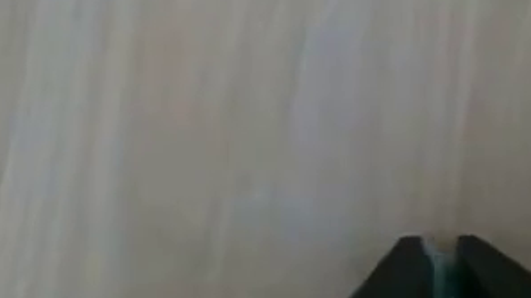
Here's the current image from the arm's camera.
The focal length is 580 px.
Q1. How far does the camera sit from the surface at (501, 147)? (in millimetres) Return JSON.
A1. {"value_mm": 91}

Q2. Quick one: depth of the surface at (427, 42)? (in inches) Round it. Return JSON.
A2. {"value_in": 4}

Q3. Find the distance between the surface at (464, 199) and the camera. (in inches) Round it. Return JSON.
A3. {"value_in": 4}

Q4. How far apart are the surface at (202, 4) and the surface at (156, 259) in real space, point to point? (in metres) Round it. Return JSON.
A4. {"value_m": 0.05}

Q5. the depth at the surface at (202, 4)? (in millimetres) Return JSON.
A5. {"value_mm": 109}

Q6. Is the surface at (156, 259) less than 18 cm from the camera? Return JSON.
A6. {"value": true}

